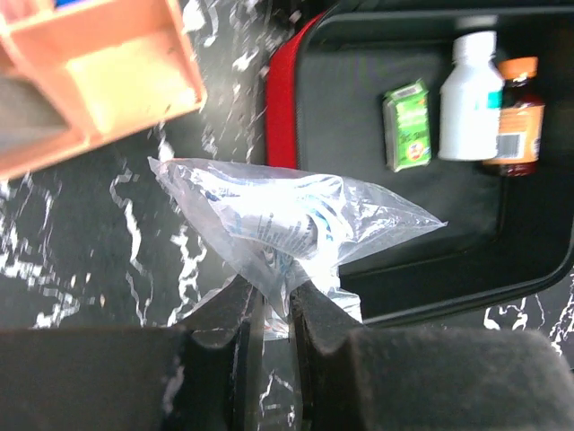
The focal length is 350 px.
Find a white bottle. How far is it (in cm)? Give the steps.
Location: (471, 100)
Opposite edges: (469, 161), (474, 33)
Size in the image = √((474 - 469)² + (161 - 33)²) = 128 px
Physical size ≈ 10.0 cm
Depth = focal length × physical size / size in the image = 350 × 10.0 / 128 = 27.3 cm
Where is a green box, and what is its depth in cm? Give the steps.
Location: (408, 123)
Opposite edges: (404, 85), (408, 168)
Size in the image = √((408 - 404)² + (168 - 85)²) = 83 px
Physical size ≈ 6.9 cm
Depth = focal length × physical size / size in the image = 350 × 6.9 / 83 = 29.1 cm
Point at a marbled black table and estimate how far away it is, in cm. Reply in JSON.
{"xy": [81, 251], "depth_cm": 28.7}
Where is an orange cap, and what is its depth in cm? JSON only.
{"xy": [518, 68], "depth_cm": 29.4}
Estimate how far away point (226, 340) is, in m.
0.058
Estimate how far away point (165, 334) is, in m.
0.036
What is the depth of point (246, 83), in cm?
28.4
